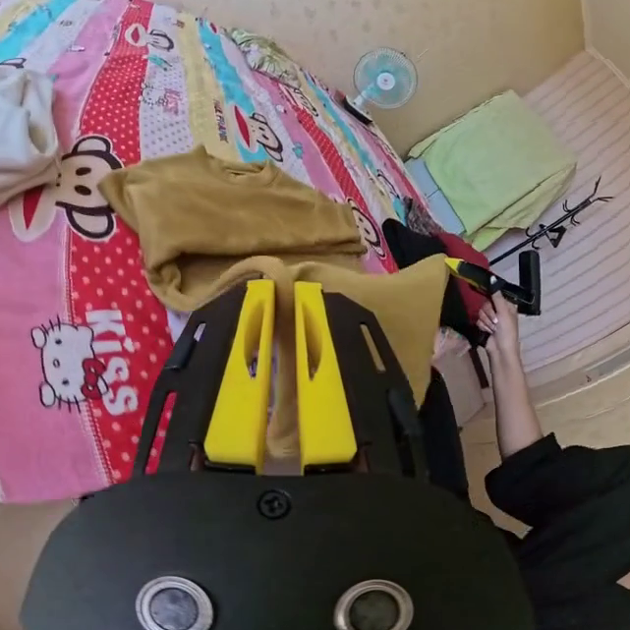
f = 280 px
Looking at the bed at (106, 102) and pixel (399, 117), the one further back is pixel (399, 117).
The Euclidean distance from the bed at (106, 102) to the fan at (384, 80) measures 1.502 m.
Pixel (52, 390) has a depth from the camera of 0.181 m.
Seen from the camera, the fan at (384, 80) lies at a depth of 1.195 m.
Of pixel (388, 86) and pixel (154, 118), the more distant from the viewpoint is pixel (388, 86).
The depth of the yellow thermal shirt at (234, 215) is 0.387 m.
